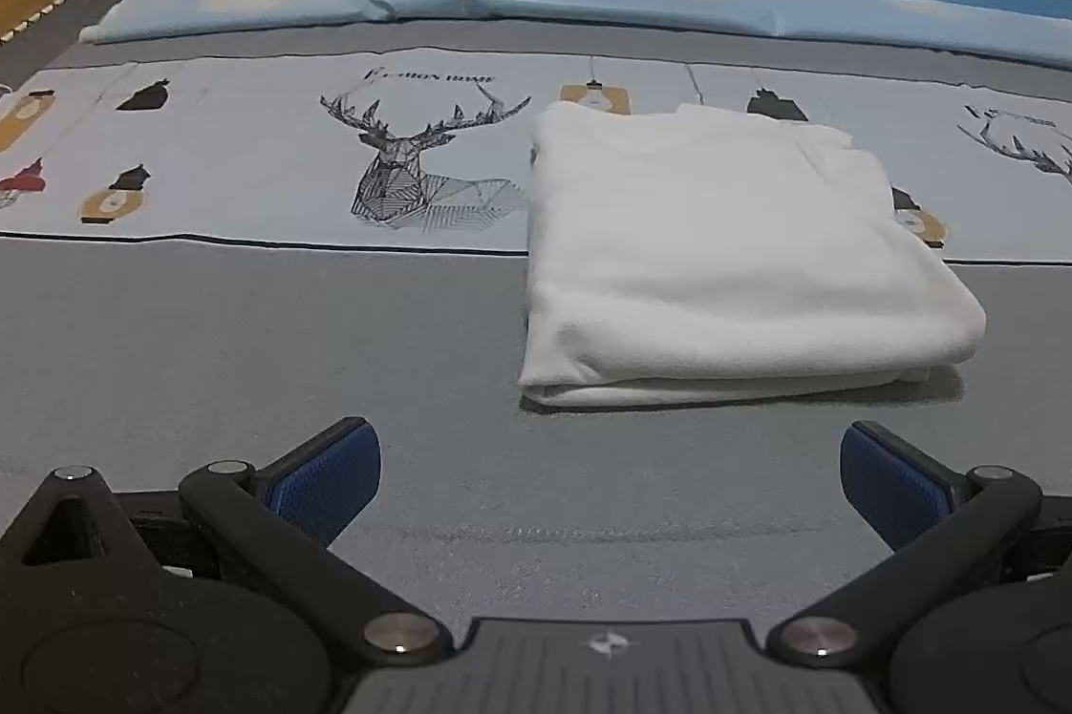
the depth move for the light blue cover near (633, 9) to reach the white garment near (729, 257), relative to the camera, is closer
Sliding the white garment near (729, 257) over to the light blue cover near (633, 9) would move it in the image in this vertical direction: up.
